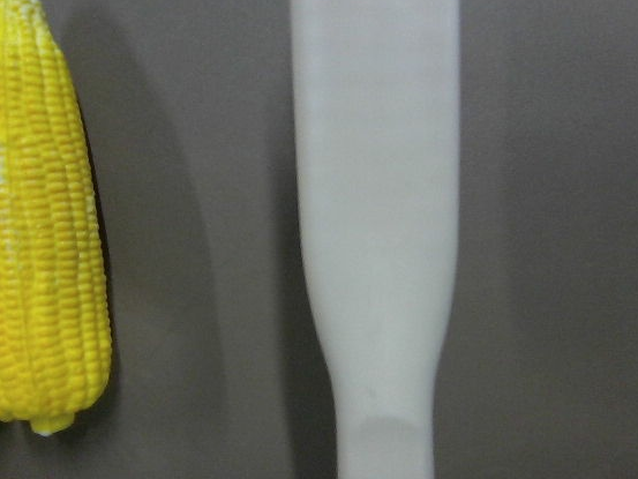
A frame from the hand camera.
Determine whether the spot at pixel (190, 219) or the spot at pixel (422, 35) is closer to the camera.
I'd say the spot at pixel (422, 35).
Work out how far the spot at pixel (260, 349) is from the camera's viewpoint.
Close to 24.8 cm.
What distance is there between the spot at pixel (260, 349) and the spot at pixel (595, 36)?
About 20.2 cm.
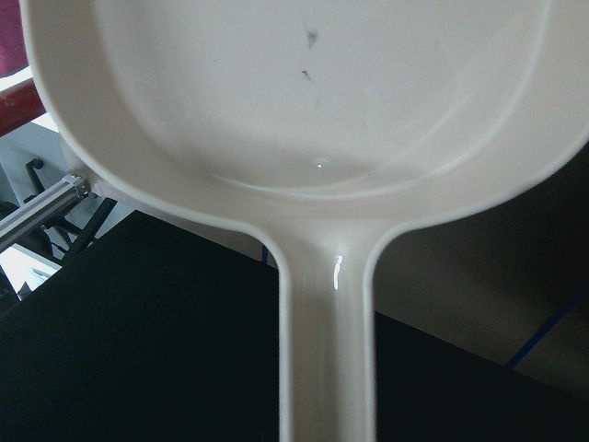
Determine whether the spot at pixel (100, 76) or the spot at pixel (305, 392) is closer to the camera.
I'd say the spot at pixel (305, 392).
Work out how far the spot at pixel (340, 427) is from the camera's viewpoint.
Close to 13.2 cm.
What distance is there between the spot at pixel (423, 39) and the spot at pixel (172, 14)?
About 10.3 cm.
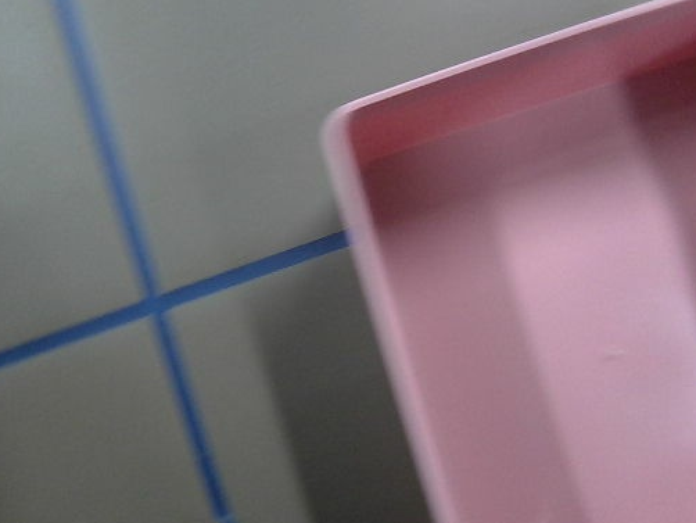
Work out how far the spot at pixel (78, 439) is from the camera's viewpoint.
Close to 40.9 cm.
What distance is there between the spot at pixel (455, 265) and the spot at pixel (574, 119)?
About 11.7 cm.
